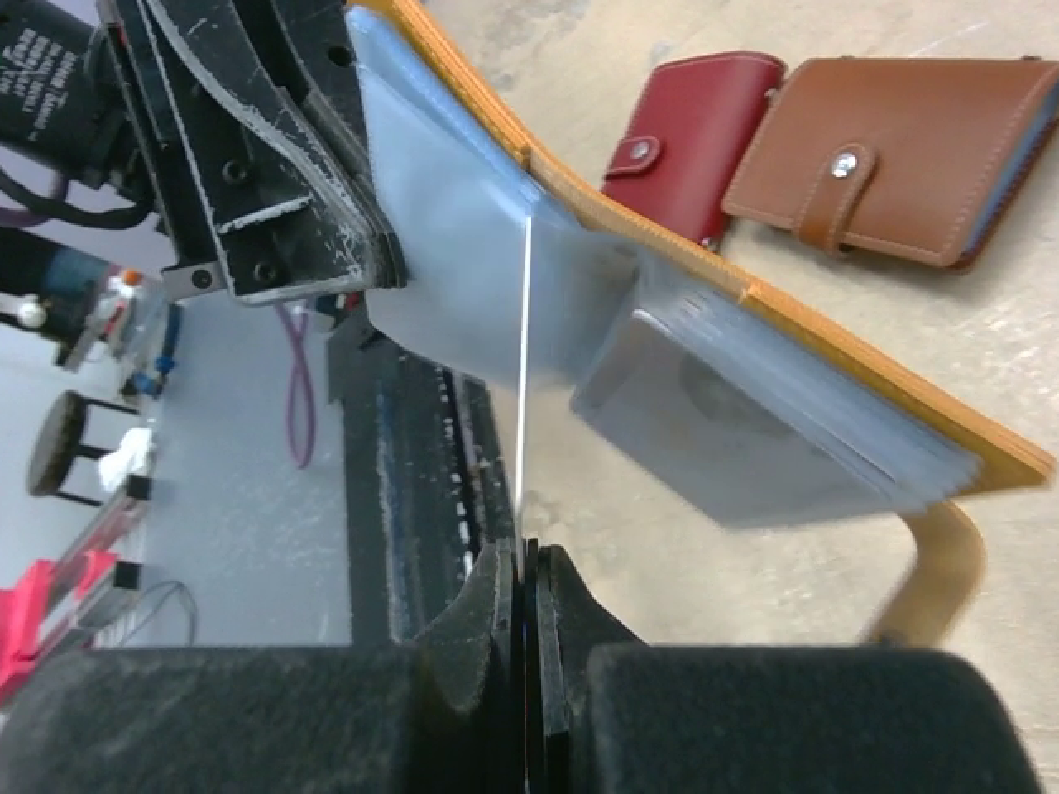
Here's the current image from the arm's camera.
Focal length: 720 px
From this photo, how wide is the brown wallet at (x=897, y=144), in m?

approx. 0.10 m

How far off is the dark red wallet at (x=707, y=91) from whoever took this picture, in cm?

approx. 34 cm

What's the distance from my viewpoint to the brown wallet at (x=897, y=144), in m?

approx. 0.26 m

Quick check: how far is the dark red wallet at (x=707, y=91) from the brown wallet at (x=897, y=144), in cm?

approx. 11 cm

